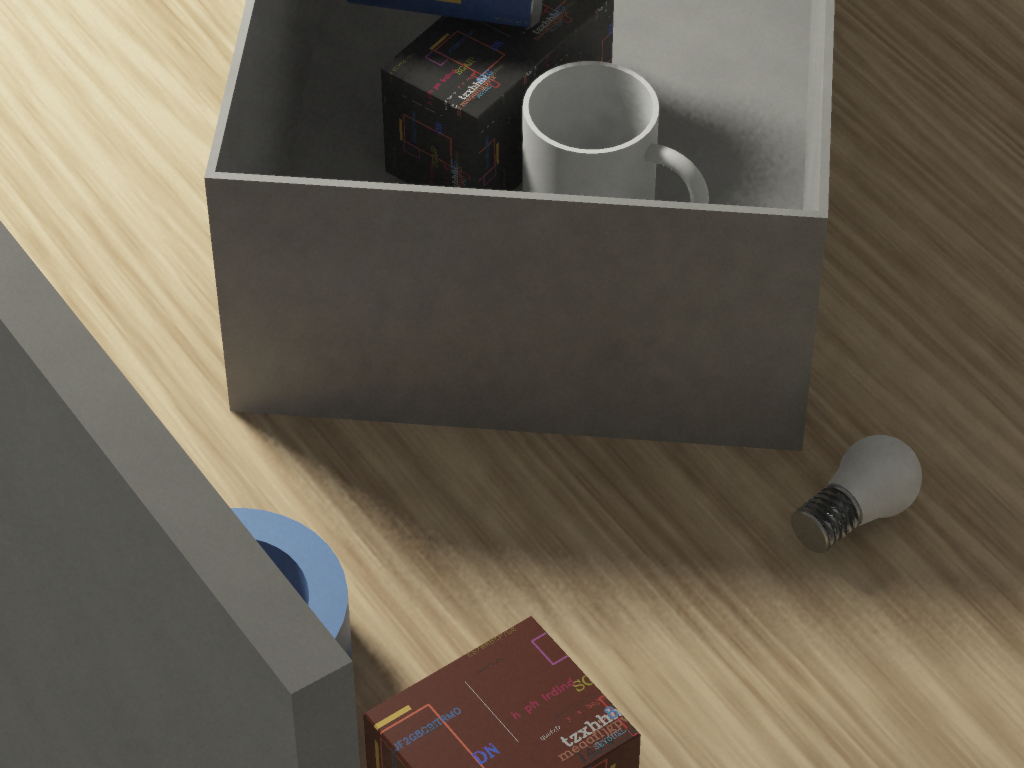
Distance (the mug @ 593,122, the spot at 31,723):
0.61 meters
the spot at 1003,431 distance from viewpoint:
1.53 meters
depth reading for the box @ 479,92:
1.58 meters
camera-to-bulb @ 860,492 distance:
1.46 meters
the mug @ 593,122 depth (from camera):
1.62 meters
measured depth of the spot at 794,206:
1.63 meters
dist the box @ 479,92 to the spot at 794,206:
0.19 meters
